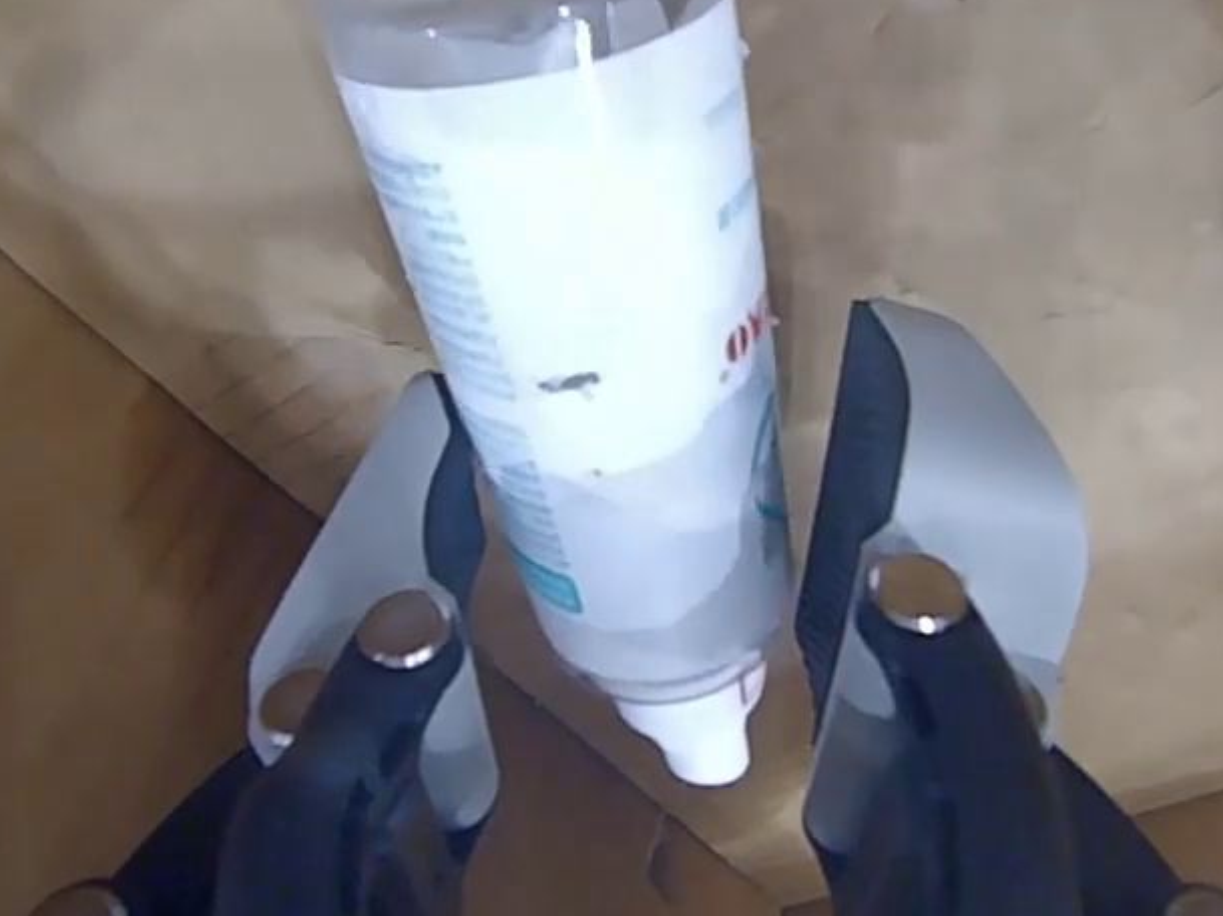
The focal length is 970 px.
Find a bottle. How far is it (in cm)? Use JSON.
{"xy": [545, 77], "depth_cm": 8.1}
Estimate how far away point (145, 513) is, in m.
0.145
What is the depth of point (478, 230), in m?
0.092
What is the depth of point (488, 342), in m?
0.100
